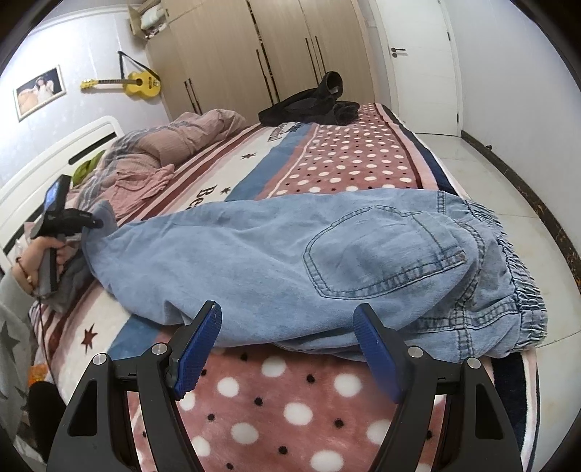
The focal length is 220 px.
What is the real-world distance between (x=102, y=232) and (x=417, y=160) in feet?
2.13

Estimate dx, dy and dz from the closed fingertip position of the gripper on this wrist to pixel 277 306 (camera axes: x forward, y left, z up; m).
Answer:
(0.024, 0.006, -0.005)

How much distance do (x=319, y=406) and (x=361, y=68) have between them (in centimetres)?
201.3

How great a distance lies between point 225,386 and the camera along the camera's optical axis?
0.15m

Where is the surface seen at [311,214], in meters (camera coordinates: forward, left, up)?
(0.247, -0.029, 0.036)

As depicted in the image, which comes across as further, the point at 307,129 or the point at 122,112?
the point at 122,112

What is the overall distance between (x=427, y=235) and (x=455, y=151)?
2170 mm

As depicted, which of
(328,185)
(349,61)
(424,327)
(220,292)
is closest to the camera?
(424,327)

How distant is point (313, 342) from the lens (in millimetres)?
135

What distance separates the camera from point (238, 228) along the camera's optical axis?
0.900 ft

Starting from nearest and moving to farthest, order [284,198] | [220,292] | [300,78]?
[220,292]
[284,198]
[300,78]

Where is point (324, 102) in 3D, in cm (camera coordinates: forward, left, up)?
(68.5, -14.4, 53.0)

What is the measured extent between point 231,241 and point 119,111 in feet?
7.42

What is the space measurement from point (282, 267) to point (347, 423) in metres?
0.14

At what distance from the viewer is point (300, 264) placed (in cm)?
20.0

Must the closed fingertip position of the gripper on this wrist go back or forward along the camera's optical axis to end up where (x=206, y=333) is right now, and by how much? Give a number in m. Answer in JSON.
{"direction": "back", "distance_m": 0.039}

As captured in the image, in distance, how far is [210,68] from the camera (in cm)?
149.6

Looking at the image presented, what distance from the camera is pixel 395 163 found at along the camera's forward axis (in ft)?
1.19

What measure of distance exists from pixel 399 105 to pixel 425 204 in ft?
7.99

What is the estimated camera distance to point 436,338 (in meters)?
0.11

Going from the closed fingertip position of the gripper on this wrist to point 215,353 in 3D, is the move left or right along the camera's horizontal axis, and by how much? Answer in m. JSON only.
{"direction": "left", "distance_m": 0.062}

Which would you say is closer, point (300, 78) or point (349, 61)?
point (349, 61)

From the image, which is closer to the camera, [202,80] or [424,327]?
[424,327]

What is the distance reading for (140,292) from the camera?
227mm

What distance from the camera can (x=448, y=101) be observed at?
154.2cm

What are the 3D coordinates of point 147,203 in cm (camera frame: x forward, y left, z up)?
(61.4, 44.4, 14.1)

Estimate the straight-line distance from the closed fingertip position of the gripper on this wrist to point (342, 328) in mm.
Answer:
38
